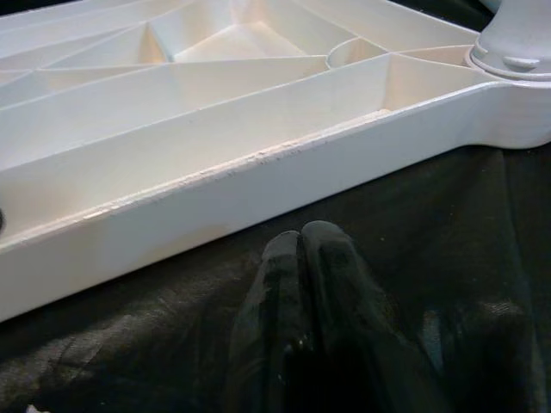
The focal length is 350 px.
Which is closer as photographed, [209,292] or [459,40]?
[209,292]

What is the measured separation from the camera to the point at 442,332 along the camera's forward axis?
0.106m

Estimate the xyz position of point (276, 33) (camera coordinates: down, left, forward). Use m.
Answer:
(-0.124, -0.001, 0.258)

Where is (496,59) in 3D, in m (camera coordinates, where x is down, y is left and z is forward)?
(-0.056, -0.088, 0.139)

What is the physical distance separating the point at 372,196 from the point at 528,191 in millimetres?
60

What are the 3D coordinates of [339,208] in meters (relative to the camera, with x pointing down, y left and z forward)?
(0.003, -0.026, 0.141)

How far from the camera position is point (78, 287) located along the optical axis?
122 mm

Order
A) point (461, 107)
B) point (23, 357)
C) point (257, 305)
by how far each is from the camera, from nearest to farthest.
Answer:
point (257, 305)
point (23, 357)
point (461, 107)

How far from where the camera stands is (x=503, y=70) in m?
0.137

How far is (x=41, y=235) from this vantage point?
101 millimetres

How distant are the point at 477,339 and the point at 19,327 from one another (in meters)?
0.145

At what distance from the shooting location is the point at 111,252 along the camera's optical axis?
0.117 m

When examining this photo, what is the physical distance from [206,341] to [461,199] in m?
0.112

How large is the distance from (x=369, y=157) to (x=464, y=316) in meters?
0.066

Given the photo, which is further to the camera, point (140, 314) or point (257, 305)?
point (140, 314)

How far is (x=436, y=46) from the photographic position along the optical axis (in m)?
0.184

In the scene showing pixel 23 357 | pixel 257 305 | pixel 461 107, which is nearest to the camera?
pixel 257 305

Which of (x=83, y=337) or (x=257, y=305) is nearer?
(x=257, y=305)

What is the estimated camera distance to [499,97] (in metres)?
0.141

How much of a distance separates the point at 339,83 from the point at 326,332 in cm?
13.1

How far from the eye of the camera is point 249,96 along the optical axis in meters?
0.152

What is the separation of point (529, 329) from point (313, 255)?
75 millimetres

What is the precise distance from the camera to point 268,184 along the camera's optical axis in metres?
0.125
